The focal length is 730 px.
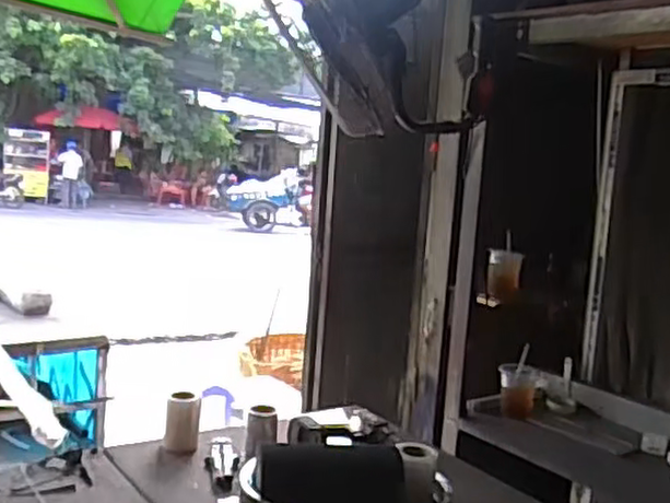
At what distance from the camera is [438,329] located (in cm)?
276.7

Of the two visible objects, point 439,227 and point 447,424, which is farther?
point 439,227

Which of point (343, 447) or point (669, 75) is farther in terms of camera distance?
point (669, 75)

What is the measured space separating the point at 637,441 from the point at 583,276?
0.67 m

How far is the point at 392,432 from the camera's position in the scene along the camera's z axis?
1.60 meters

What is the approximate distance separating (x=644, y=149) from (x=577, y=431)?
945mm

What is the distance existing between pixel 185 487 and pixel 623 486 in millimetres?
1258

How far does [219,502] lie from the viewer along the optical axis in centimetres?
130.1

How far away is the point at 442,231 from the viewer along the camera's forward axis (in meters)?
2.75

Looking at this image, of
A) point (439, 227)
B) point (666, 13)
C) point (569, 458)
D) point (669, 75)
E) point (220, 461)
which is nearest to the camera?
point (220, 461)

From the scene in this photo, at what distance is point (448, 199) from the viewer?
2.69 metres

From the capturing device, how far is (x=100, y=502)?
1.28 metres

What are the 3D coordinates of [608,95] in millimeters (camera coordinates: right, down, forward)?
(960, -547, 2546)

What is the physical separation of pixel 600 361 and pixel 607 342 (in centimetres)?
7.2

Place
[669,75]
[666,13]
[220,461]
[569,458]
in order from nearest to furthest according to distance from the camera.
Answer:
1. [220,461]
2. [666,13]
3. [569,458]
4. [669,75]

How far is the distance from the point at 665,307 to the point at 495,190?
0.69 metres

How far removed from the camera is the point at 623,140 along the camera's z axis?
2.48 metres

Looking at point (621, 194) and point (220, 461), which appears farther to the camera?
point (621, 194)

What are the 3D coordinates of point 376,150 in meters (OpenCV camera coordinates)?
(0.163, -0.396, 2.873)

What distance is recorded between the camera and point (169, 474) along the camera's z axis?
1.42 metres

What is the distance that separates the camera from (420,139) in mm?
2796

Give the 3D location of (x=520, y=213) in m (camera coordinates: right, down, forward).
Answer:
(0.686, -0.139, 2.689)

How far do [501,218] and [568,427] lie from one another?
2.568 feet
